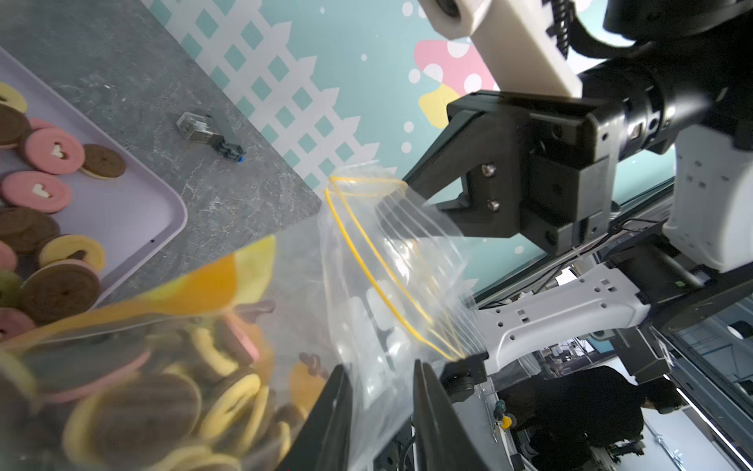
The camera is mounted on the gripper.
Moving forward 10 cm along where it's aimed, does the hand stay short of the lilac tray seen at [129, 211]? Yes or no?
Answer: Yes
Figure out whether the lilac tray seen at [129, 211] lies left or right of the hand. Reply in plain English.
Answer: The answer is left.
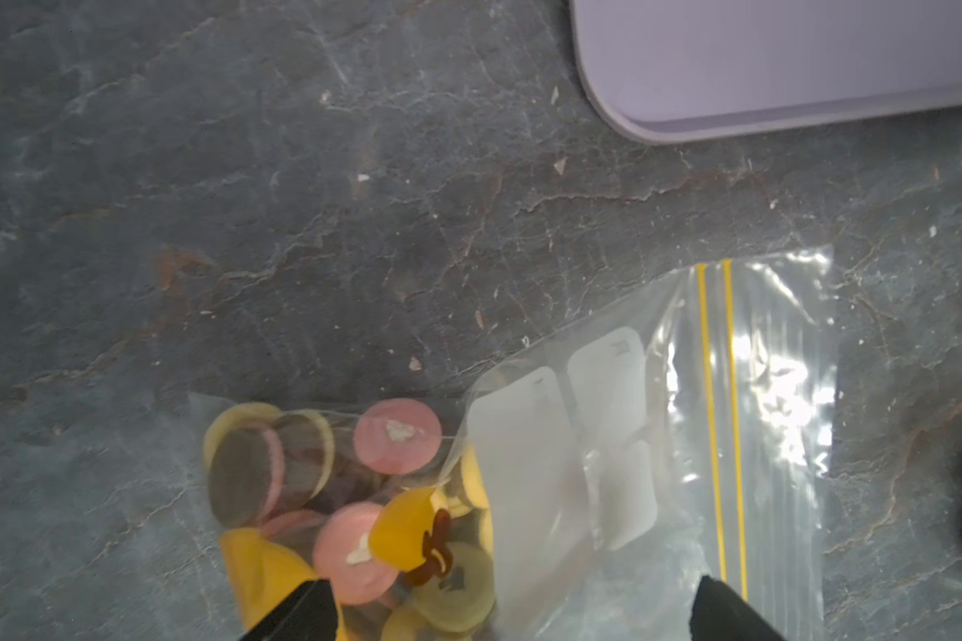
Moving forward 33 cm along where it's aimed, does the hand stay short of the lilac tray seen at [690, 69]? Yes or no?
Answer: No
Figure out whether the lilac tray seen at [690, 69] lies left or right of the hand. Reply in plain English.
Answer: The answer is right.
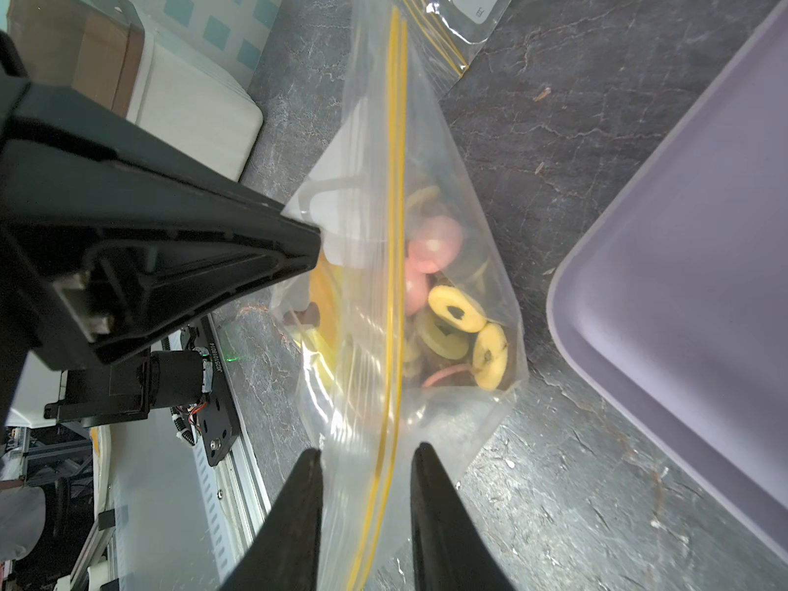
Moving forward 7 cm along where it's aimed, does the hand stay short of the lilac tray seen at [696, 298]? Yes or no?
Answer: No
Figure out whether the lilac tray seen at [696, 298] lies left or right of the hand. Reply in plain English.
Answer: The answer is right.
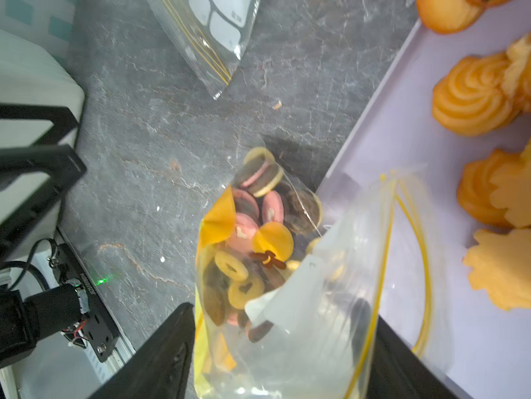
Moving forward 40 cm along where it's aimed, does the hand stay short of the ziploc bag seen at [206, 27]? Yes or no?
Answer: No
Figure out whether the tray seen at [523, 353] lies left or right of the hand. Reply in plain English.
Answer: The answer is right.
